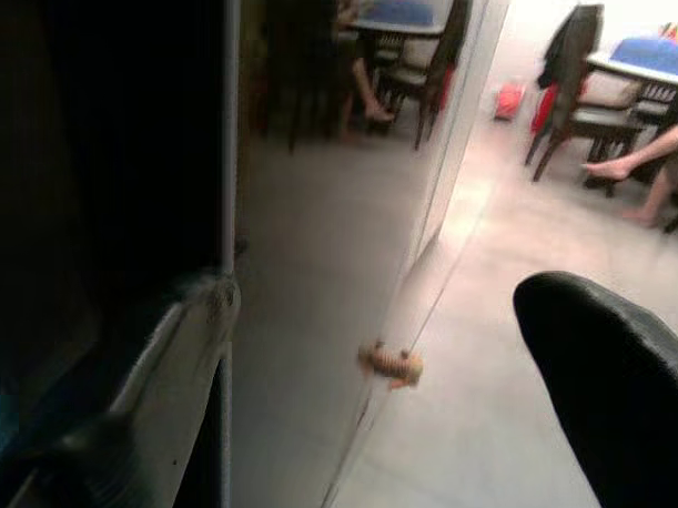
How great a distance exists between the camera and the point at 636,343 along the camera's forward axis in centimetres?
7.1

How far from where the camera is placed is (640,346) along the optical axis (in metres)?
0.070

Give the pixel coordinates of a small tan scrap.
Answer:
[391,364]

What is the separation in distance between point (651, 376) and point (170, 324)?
0.074 meters

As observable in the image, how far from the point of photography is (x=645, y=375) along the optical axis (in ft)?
0.223

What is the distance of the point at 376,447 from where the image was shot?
917 millimetres

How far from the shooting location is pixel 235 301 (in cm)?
11.2

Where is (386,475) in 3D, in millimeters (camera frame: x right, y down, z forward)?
(93, 434, 882)

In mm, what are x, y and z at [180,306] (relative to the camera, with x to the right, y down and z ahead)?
(-27, 9, 75)

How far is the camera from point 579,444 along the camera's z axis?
0.083 meters

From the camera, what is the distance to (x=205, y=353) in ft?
0.277

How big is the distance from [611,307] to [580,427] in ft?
0.074

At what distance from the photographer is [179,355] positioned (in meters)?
0.071

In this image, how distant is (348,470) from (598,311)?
899mm

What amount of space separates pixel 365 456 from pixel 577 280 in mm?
902
